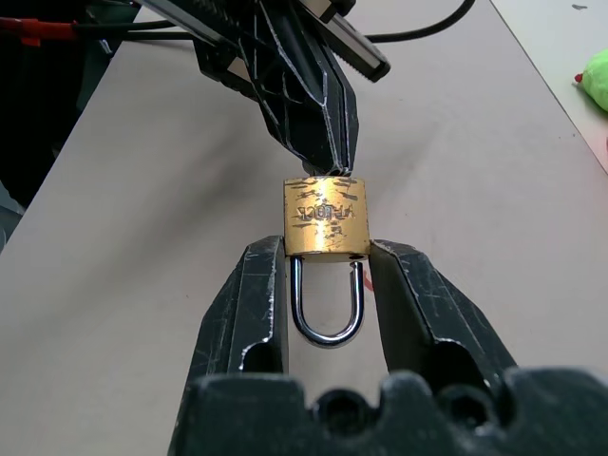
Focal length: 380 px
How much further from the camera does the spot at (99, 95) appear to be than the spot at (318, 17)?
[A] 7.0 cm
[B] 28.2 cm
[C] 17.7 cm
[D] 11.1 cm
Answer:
D
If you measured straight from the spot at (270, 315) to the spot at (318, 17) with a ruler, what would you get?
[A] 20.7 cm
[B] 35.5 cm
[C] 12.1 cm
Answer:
C
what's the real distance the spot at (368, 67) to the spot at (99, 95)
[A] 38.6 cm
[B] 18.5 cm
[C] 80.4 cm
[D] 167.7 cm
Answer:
B
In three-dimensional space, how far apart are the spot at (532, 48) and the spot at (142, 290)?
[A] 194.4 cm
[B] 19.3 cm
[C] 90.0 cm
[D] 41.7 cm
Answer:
D
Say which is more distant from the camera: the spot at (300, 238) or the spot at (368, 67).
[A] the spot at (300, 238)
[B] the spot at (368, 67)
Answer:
B
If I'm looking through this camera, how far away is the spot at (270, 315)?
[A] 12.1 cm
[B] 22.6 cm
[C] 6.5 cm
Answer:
C
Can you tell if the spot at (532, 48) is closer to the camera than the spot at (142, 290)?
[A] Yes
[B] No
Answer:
B
